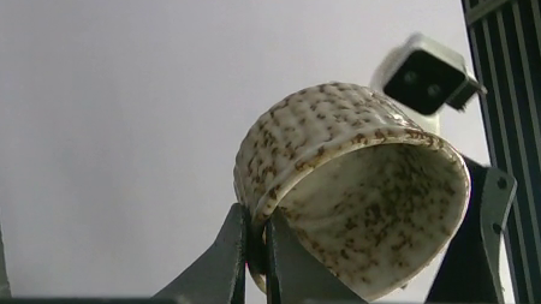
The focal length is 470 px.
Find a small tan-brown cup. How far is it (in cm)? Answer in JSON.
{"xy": [373, 190], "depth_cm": 17.8}
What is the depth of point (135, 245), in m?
0.888
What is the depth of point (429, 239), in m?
0.161
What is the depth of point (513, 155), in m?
2.652
